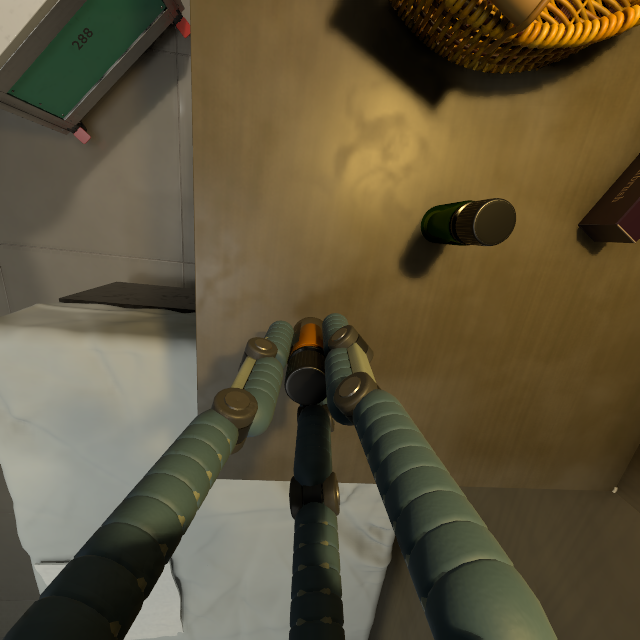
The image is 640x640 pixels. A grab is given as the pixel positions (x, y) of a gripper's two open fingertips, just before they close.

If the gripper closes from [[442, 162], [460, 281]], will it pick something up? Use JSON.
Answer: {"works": true}

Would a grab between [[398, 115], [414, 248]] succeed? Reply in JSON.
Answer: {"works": false, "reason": "slips"}

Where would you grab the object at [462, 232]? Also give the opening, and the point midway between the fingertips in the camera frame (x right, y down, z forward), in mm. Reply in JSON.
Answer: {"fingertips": [[455, 262], [464, 180]], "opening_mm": 45, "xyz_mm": [81, -56, 166]}

